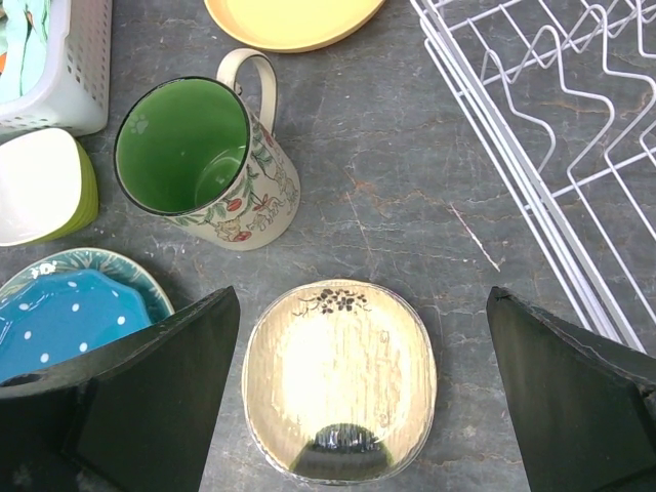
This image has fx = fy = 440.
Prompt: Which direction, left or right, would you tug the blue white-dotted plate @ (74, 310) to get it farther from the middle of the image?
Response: left

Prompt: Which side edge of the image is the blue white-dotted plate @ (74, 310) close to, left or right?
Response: left

